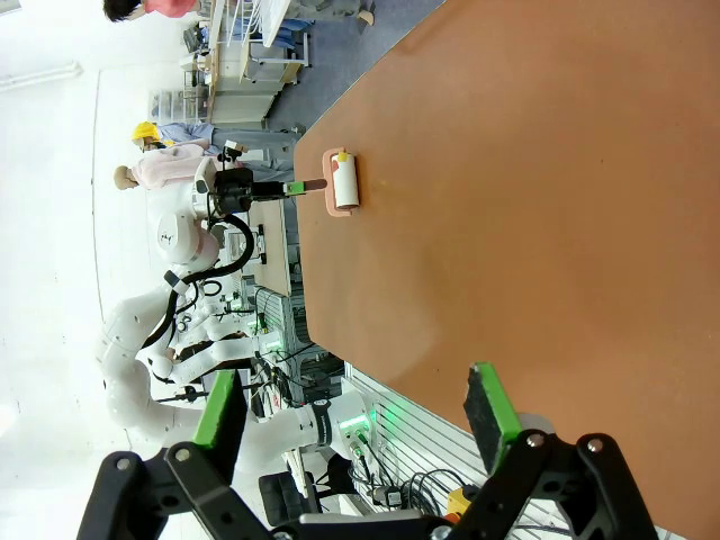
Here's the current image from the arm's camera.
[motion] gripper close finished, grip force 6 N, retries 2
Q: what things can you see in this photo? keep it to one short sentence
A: a brown table, a roller with a pinkish frame, white robot arms, black and green gripper fingers, cables and a few people.
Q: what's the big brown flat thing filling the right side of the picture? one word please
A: table
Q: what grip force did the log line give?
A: the log gave a grip force of 6 N.
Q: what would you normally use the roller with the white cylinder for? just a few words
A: picking up lint or dust
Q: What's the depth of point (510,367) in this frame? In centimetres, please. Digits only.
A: 45.3
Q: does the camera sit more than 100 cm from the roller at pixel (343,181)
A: No.
